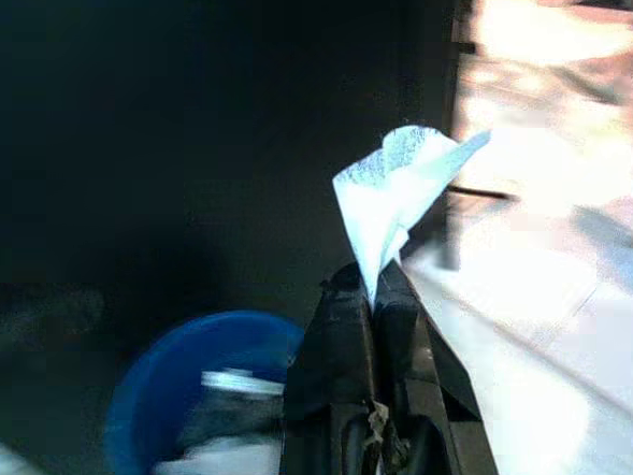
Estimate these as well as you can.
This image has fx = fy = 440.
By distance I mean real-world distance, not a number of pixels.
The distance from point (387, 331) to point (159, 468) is 24.2 in.
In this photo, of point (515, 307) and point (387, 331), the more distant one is point (515, 307).
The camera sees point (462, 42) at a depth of 30.9 in.
